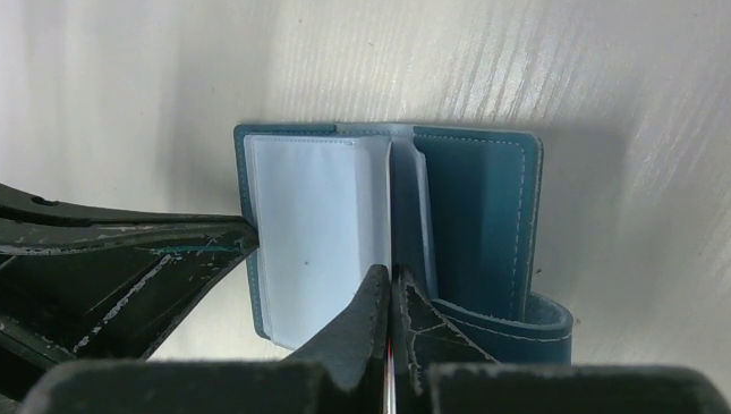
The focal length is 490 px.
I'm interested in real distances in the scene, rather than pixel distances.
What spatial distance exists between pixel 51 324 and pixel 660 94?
0.218m

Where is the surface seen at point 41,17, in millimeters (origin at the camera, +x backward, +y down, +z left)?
(-297, -110, 188)

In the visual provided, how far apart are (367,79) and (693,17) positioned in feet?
0.343

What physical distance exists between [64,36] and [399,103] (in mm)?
220

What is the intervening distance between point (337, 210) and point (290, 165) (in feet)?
0.092

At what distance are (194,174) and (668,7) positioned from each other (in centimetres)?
21.1

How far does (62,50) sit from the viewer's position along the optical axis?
29.2 cm

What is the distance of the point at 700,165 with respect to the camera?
0.429 feet

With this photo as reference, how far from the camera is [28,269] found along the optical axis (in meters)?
0.178

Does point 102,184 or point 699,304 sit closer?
point 699,304

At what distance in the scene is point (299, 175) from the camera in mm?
197

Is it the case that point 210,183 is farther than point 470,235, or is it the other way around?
point 210,183

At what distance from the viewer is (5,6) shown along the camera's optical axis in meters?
0.315

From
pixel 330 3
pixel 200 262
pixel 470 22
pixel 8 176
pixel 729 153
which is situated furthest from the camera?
pixel 8 176

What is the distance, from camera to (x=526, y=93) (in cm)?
15.4

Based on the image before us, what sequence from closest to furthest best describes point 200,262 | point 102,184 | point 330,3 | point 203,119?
point 330,3 < point 200,262 < point 203,119 < point 102,184

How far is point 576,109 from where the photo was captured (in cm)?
14.6

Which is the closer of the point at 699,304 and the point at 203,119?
the point at 699,304

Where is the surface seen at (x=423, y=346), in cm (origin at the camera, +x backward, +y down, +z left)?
(-8.4, 2.4, -1.0)

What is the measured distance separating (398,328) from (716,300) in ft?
0.340

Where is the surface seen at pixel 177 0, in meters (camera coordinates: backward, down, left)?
(-0.232, -0.095, 0.086)

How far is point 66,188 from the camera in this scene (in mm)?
323

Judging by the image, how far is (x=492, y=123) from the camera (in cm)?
16.2
